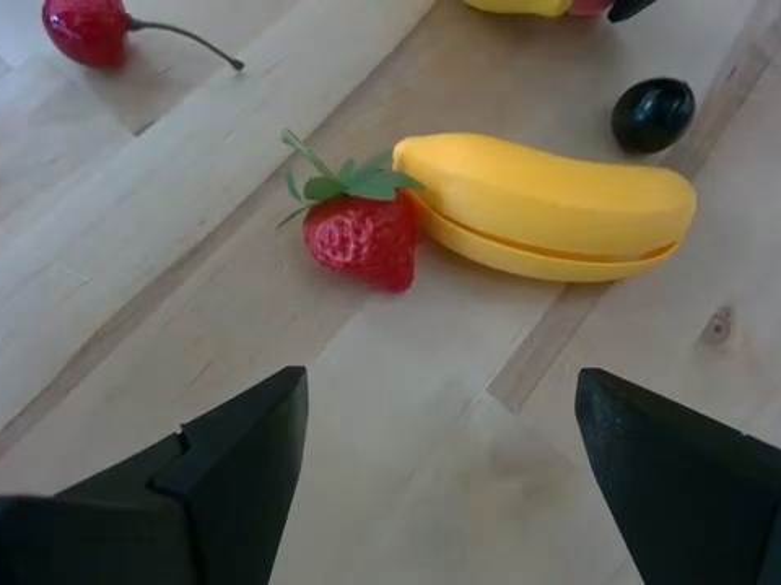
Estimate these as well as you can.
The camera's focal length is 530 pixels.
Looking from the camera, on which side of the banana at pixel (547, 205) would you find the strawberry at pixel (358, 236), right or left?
left
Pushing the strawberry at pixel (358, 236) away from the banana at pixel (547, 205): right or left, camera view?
left
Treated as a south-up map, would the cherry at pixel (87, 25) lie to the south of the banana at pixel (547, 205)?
yes
